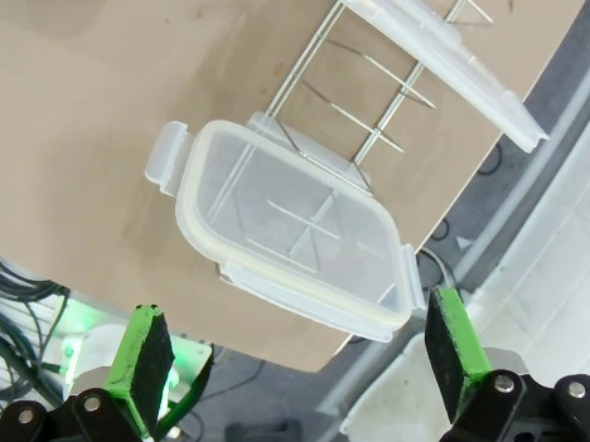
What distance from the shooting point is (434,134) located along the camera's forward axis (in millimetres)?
411

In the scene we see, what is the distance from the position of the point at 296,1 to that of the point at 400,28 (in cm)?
14.1

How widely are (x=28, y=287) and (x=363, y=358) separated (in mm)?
1394

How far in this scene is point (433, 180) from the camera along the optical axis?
0.433m

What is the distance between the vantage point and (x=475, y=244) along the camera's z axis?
5.370 feet

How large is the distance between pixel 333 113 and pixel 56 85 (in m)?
0.241

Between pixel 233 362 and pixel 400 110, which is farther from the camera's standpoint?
pixel 233 362

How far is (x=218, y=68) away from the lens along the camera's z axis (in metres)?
0.356

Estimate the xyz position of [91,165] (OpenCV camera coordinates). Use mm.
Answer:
(-179, -47, 373)

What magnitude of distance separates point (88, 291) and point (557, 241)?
1.525m

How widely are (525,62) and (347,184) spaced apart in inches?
8.48

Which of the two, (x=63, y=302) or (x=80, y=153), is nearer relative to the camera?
(x=80, y=153)

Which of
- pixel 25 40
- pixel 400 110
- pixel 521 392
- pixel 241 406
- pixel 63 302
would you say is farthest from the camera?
pixel 241 406

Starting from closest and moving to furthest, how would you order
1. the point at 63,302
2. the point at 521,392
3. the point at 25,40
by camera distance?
the point at 521,392
the point at 25,40
the point at 63,302

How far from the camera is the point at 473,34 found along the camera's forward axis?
371 millimetres

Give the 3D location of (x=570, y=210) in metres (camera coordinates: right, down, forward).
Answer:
(0.978, -0.030, 1.429)

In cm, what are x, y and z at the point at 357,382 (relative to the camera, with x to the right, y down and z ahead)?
(24.7, 65.3, 176.4)

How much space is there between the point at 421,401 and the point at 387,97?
1422mm

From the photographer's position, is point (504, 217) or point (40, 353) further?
point (504, 217)

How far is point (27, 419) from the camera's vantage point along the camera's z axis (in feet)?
0.269

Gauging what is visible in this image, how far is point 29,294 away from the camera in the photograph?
533 millimetres

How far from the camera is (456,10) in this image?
35.8cm

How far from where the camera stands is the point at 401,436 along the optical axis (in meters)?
1.557
